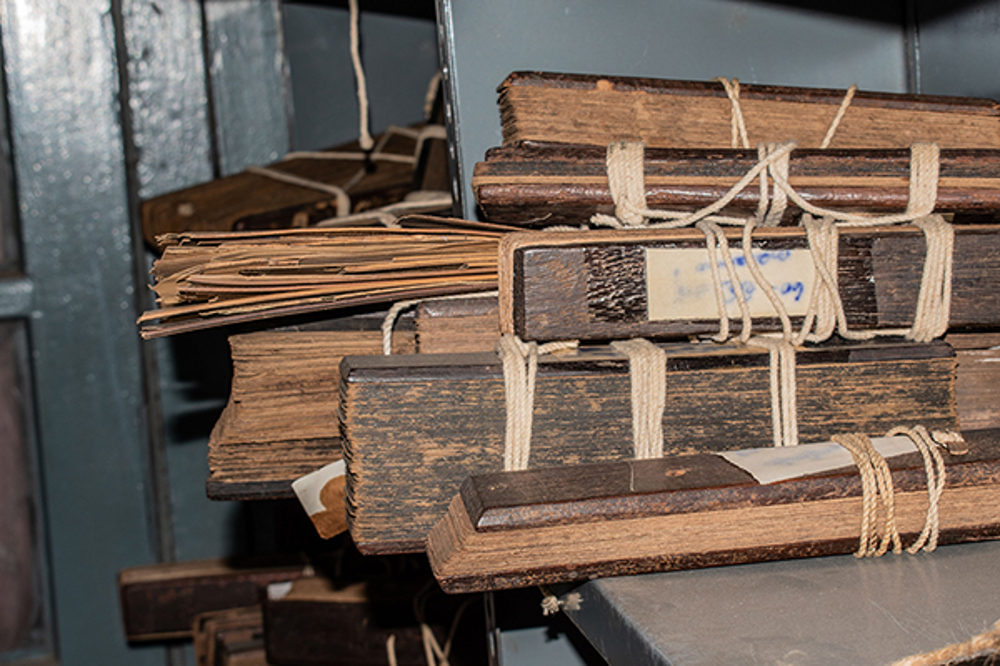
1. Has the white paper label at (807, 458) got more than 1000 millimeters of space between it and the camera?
no
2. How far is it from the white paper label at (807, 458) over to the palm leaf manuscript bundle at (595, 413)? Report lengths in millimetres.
approximately 121 millimeters
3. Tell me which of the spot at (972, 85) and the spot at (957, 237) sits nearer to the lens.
the spot at (957, 237)
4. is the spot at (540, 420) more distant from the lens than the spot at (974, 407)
no
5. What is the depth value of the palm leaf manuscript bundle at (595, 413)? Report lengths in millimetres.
approximately 602 millimeters
